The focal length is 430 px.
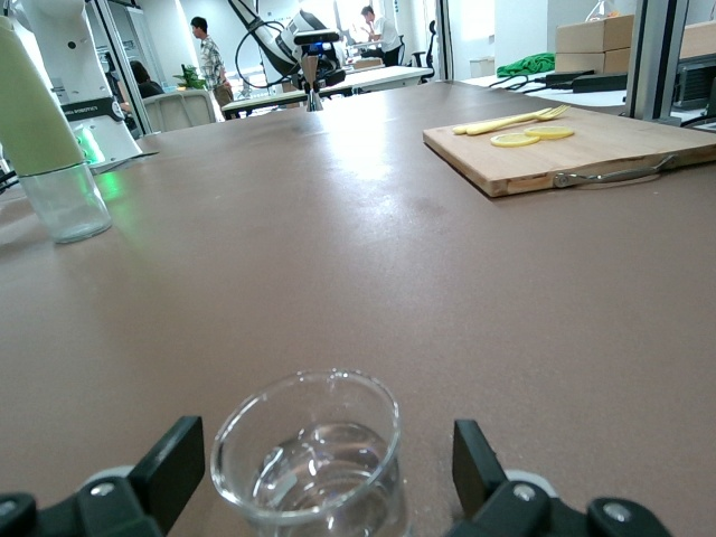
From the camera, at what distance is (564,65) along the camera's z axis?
1.171 metres

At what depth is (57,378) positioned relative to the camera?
0.835 ft

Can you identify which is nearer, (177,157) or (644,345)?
(644,345)

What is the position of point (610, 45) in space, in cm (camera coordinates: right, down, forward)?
(56.7, -51.2, 97.5)

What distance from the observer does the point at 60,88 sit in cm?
92.6

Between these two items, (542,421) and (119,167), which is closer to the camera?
(542,421)

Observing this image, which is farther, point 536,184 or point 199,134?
point 199,134

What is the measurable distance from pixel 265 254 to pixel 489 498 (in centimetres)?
30.0

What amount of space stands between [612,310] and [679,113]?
0.564 m

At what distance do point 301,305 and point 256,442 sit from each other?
13.2cm

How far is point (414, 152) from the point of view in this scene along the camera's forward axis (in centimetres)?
64.1

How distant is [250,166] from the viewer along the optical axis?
2.486 ft

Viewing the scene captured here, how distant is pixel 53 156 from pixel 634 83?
2.346 feet

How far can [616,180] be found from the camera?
15.48 inches

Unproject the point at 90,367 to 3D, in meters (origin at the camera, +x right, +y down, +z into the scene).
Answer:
(-0.164, 0.059, 0.260)

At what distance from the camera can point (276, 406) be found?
16.9 centimetres

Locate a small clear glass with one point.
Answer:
(309, 459)

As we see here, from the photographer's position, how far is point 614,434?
161mm
